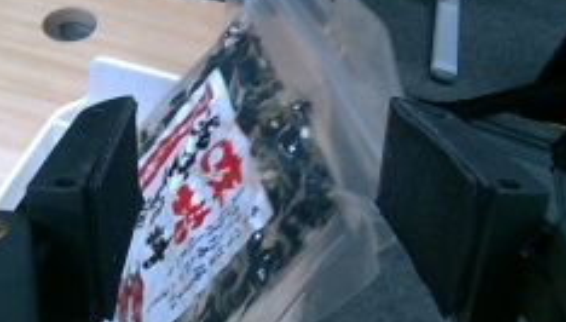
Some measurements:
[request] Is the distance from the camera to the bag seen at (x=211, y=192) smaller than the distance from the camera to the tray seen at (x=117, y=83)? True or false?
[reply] True
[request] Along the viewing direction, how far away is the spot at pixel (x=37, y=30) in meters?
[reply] The camera is 0.443 metres from the spot at pixel (x=37, y=30).
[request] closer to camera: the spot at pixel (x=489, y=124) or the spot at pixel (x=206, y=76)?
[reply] Going with the spot at pixel (x=206, y=76).
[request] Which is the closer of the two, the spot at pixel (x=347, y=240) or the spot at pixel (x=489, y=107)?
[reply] The spot at pixel (x=347, y=240) is in front.
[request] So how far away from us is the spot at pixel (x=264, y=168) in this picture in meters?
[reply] Somewhere near 0.201 metres.
